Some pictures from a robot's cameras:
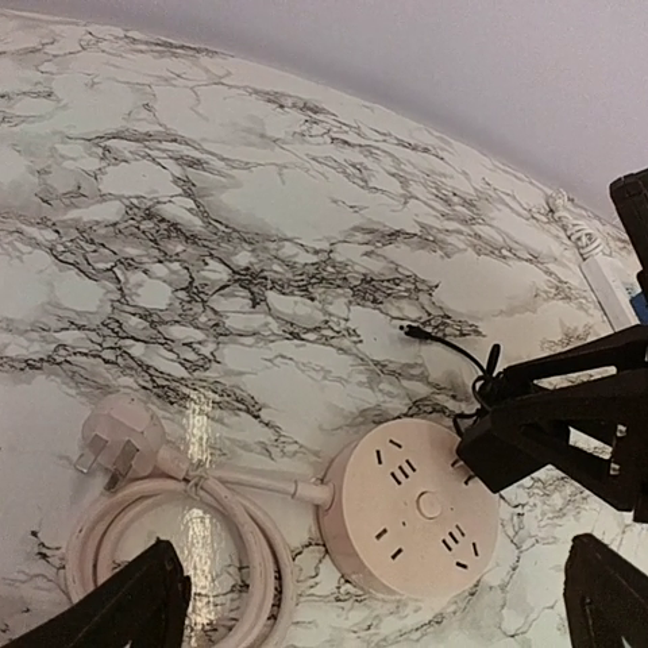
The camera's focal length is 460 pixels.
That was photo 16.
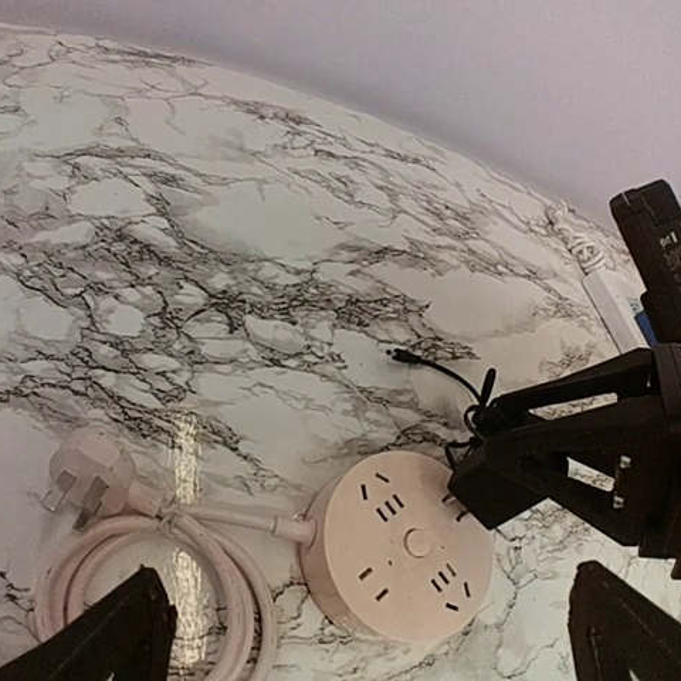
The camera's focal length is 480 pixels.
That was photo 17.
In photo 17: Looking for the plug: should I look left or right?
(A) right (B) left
B
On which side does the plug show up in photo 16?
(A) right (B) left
B
